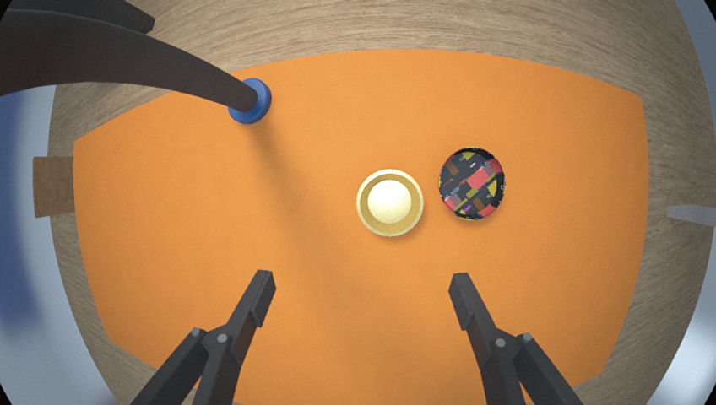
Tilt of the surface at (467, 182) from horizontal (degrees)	0°
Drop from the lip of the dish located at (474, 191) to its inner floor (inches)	1 inch
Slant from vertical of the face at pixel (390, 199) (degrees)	90°
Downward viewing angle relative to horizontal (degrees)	82°
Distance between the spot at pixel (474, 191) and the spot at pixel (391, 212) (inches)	6 inches
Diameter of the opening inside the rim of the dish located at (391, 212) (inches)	4 inches
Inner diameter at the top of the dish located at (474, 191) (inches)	5 inches
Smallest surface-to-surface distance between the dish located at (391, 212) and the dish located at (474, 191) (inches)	1 inch
